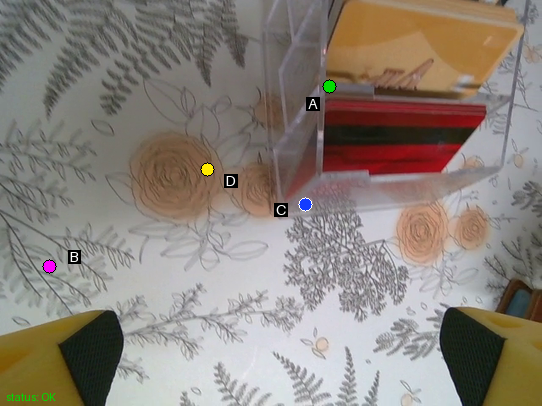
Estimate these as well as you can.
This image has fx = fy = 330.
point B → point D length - 3.0in.
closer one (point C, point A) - Point A.
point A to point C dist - 2.3in.
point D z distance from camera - 6.1in.
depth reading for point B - 5.2in.
